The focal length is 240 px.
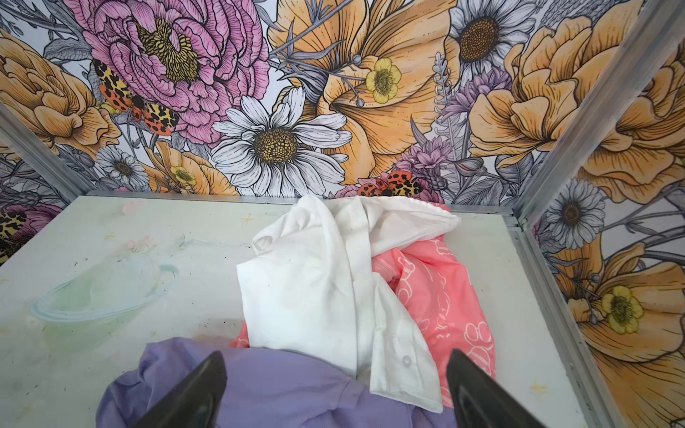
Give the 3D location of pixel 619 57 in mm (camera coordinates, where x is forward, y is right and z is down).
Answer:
(346, 406, -229)

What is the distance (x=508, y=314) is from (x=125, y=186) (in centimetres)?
97.1

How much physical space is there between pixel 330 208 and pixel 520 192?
447 millimetres

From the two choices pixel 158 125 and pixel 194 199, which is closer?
pixel 158 125

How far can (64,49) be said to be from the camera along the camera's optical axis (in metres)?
0.443

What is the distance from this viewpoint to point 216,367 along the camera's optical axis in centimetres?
8.5

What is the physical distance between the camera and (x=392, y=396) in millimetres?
257

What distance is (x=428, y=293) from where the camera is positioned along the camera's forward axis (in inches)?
12.86

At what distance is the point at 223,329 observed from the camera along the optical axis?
16.31 inches

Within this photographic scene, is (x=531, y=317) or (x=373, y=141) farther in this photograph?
(x=373, y=141)

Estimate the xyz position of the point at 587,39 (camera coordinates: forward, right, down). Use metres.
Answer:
(0.341, 0.357, -0.249)

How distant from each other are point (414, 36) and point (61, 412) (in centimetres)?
74.7

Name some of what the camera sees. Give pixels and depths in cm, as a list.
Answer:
- coral-pink patterned cloth (437,296): 34.8 cm

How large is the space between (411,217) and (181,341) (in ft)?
1.268

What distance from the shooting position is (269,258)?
31.4 centimetres

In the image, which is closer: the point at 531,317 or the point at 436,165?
the point at 531,317

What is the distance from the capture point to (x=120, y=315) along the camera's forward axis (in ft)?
1.456

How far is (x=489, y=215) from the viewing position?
530 mm
